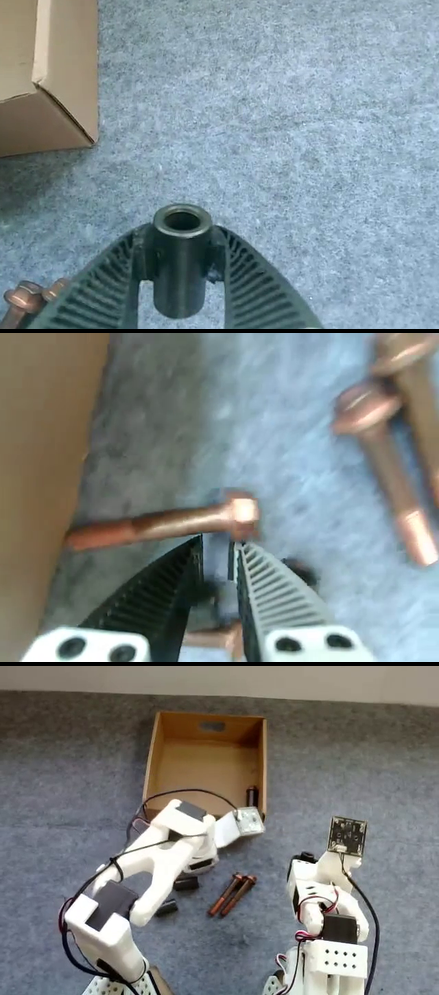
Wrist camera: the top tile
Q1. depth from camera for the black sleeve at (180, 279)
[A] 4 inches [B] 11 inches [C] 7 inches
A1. [A] 4 inches

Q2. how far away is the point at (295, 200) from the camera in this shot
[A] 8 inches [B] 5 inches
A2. [A] 8 inches

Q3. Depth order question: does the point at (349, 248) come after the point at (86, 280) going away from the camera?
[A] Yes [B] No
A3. [A] Yes

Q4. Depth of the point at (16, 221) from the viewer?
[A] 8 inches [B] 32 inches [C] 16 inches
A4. [A] 8 inches

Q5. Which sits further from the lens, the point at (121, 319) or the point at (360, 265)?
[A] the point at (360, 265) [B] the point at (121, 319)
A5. [A] the point at (360, 265)

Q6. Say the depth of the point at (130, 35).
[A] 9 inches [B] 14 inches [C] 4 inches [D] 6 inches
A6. [A] 9 inches

